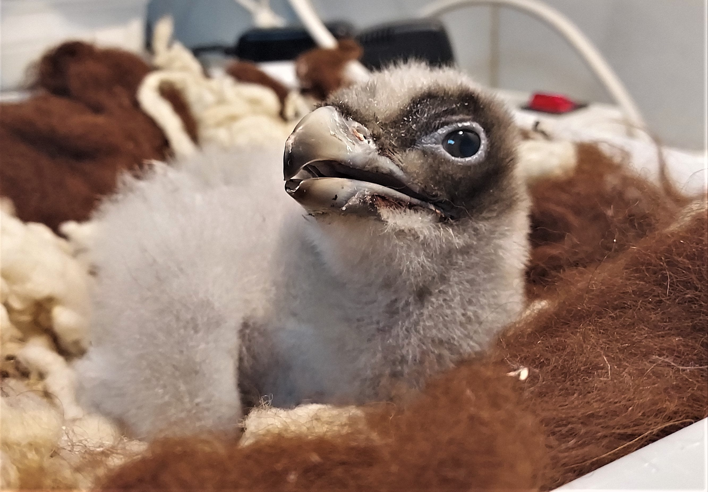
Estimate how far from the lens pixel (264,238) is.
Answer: 18.8cm
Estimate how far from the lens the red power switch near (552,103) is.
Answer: 31.6cm
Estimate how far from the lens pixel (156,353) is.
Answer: 17.4cm
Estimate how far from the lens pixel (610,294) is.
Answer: 16.7cm
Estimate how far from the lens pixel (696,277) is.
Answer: 16.5cm
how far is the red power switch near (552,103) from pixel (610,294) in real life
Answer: 16.5cm
